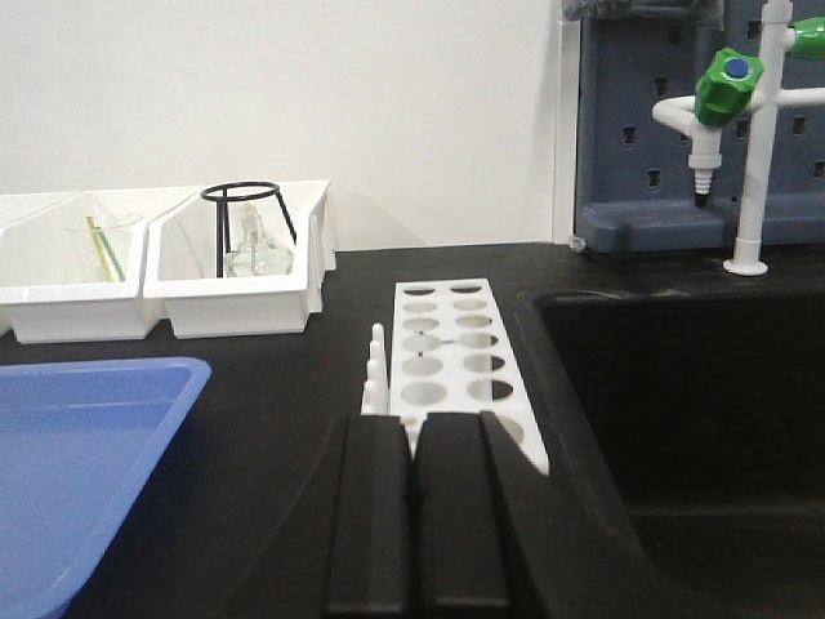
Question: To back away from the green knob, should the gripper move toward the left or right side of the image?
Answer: left

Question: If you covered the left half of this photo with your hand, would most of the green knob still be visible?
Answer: yes

